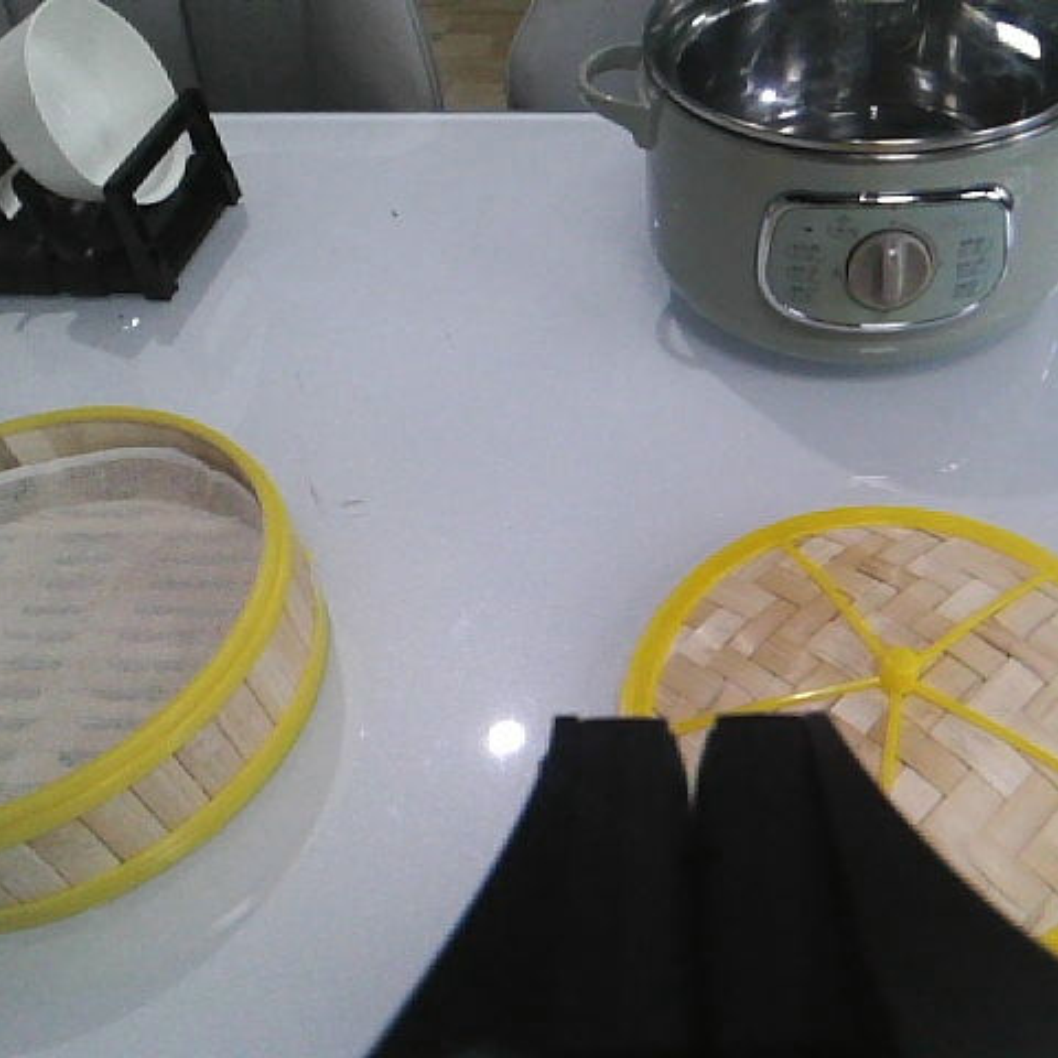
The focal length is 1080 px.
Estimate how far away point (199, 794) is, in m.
0.415
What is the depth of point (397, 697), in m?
0.471
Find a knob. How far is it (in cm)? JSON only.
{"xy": [891, 270], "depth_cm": 51.7}
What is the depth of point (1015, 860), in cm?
38.1
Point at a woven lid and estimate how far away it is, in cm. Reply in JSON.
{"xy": [1003, 699], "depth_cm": 41.5}
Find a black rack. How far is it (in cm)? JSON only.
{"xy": [62, 243], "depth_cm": 67.7}
